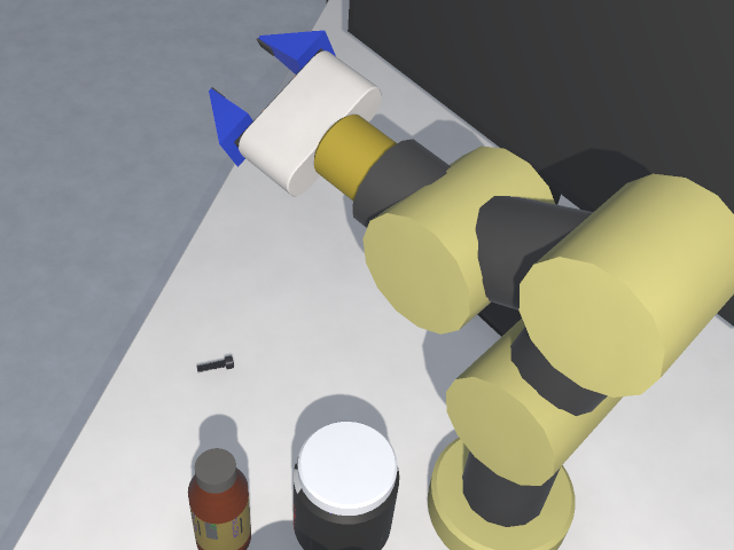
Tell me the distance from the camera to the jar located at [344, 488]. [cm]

64.3 centimetres.

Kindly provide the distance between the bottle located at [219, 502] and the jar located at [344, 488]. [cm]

9.2 centimetres.

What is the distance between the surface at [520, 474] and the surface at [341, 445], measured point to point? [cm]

14.1 centimetres.

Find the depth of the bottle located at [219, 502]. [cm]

64.0 centimetres.

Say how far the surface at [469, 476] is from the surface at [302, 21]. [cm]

212.2 centimetres.

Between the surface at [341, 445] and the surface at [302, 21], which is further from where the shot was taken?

The surface at [302, 21].

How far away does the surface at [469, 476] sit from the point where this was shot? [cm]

69.6 centimetres.

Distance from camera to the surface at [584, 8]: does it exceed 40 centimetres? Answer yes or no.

Yes.

